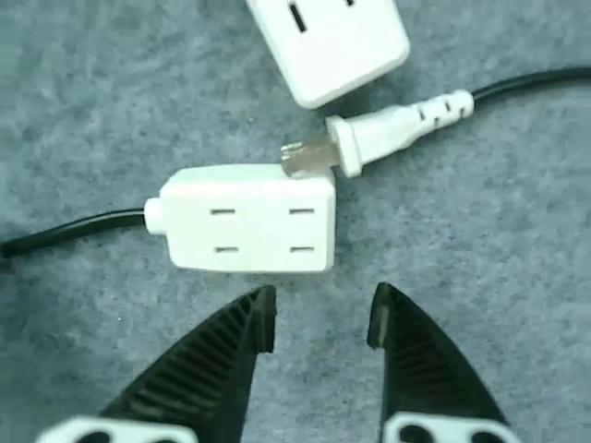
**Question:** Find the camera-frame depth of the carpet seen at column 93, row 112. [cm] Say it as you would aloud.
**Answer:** twelve centimetres

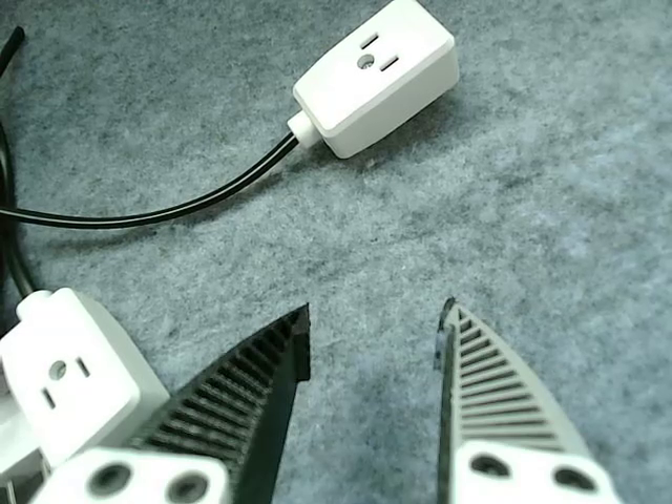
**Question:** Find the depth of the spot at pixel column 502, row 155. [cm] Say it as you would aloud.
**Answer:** fifteen centimetres

